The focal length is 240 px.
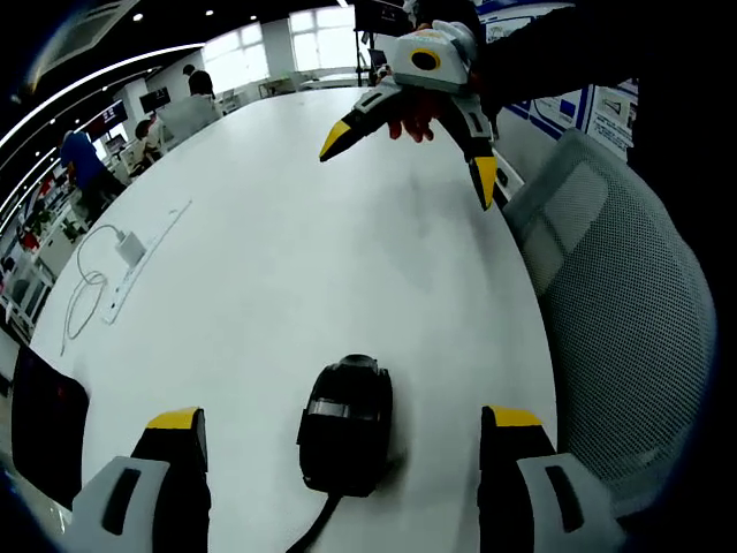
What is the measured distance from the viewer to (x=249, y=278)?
26.4 cm

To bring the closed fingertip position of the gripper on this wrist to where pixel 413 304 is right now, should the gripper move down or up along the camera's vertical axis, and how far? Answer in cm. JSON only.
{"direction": "up", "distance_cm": 4.8}

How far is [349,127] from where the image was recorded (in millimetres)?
204

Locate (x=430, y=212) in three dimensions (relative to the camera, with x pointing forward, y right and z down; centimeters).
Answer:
(31.4, 10.5, -11.2)

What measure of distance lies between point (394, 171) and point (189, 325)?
15.36 inches

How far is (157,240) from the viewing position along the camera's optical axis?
33.3 centimetres

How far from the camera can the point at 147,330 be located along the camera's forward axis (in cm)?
22.9

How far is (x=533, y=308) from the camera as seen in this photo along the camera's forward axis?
0.726 feet

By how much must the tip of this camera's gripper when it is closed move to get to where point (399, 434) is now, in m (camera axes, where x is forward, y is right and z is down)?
(0.052, 0.032, 0.053)

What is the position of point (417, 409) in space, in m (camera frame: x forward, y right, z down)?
(0.178, 0.051, 0.094)

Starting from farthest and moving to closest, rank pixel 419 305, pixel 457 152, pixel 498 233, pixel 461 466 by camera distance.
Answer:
pixel 457 152
pixel 498 233
pixel 419 305
pixel 461 466

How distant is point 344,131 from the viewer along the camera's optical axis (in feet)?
0.672

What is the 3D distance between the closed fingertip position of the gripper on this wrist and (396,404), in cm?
7.9

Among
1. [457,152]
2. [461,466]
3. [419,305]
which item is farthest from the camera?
[457,152]

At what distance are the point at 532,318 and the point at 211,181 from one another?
0.617 m

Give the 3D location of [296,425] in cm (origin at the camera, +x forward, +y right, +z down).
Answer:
(17.5, -4.7, 10.7)

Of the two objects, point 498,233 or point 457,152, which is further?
point 457,152

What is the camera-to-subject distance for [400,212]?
0.315 metres

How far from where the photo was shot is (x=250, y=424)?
0.174 metres

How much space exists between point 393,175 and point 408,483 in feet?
1.364

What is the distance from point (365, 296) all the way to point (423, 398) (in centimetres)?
11.1

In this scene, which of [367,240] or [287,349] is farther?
[367,240]

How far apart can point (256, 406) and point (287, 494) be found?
8.2 cm

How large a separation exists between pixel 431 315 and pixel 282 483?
0.201 meters

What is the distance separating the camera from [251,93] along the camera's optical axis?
2.732 meters

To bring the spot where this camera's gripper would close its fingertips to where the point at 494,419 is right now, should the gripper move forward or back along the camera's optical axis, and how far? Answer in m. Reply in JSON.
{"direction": "back", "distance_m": 0.037}

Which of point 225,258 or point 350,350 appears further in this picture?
point 225,258
